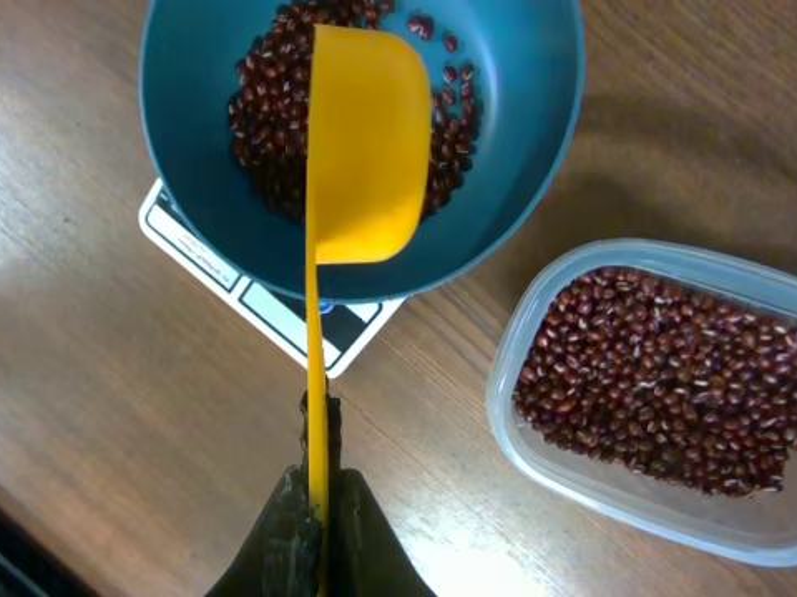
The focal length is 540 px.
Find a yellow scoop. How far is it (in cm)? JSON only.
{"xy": [371, 90], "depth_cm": 12.5}
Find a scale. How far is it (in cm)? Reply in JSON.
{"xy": [274, 312], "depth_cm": 31.2}
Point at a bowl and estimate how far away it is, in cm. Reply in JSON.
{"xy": [518, 33], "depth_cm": 22.2}
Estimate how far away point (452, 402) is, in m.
0.317
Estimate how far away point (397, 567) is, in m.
0.060
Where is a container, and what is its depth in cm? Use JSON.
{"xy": [787, 528], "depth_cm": 23.4}
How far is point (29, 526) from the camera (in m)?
0.396
